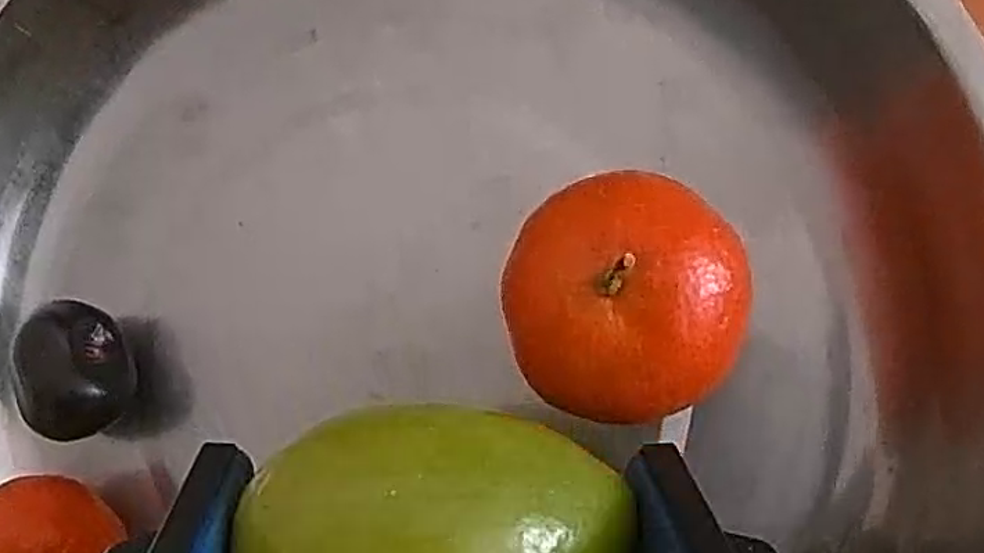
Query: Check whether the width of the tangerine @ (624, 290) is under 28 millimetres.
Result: No.
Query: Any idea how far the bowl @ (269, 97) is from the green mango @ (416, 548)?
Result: 111 millimetres.
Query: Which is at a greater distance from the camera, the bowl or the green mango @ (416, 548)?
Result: The bowl.
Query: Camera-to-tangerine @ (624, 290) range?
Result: 119 millimetres.
